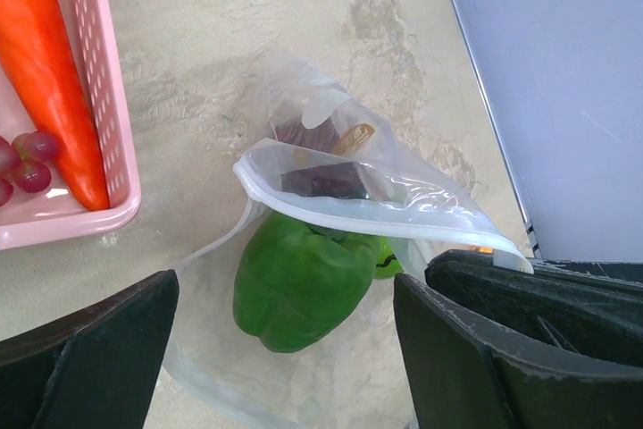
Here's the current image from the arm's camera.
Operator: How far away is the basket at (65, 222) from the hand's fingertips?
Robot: 11.3 centimeters
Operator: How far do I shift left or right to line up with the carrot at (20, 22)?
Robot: Left 15.5 centimeters
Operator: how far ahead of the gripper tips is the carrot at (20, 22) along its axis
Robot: 14.8 centimeters
